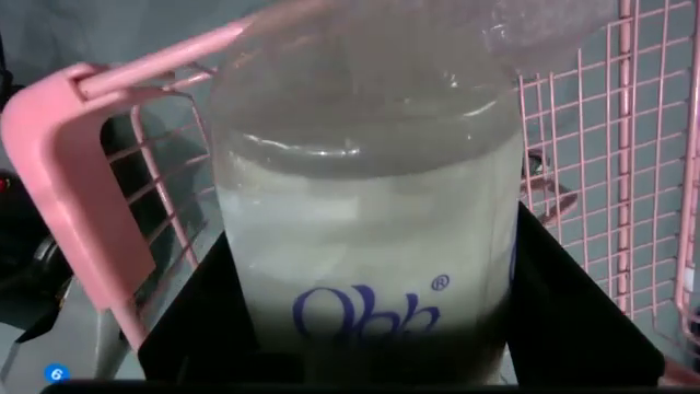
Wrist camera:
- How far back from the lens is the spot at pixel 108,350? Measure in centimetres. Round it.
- Approximately 70 cm.
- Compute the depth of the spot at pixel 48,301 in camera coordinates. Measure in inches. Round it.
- 29 in.
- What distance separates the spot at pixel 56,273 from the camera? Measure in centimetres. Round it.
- The depth is 70 cm.
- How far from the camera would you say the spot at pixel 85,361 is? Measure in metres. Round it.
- Roughly 0.68 m.
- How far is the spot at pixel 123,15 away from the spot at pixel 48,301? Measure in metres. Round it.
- About 0.62 m, straight-line.
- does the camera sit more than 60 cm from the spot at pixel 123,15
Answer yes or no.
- Yes
